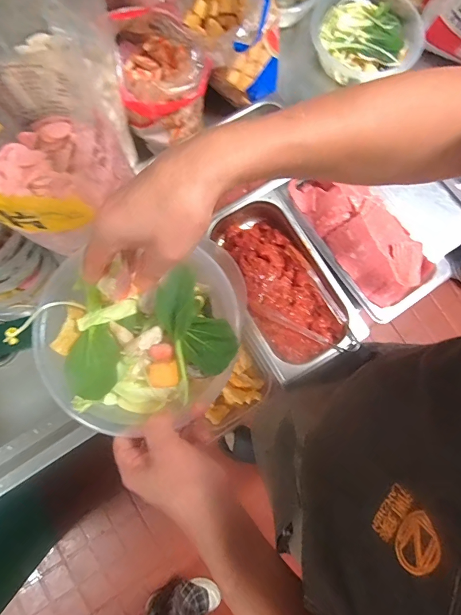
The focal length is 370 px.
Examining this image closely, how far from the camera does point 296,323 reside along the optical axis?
645mm

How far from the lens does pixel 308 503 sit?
13.20 inches

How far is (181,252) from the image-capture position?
0.958ft

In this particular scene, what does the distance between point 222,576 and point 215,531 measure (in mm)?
36

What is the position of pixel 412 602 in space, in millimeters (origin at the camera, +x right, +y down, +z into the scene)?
(104, 168, 213)

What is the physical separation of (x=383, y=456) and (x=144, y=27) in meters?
0.74

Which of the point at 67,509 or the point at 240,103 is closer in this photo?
the point at 240,103

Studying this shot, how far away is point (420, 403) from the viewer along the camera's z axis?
0.29 metres

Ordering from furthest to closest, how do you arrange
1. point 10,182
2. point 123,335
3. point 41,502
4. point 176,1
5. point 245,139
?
point 41,502
point 176,1
point 10,182
point 123,335
point 245,139

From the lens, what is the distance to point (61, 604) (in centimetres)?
129.0

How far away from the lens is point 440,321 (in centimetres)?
155.1

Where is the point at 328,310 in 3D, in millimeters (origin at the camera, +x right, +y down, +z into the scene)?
(175, 5, 665)

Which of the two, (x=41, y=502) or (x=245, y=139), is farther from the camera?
(x=41, y=502)

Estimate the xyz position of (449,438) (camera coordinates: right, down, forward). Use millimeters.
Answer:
(145, 86, 247)

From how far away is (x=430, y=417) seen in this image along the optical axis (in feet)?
0.89

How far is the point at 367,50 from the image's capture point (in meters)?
0.77

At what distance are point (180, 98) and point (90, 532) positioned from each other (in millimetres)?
1405

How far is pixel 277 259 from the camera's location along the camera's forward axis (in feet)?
2.25

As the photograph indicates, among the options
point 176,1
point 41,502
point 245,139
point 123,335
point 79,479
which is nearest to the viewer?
point 245,139

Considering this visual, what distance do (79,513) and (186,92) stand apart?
4.461 ft

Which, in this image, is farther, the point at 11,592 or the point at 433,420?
the point at 11,592

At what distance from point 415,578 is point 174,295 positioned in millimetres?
315

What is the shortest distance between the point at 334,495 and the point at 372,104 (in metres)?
0.31
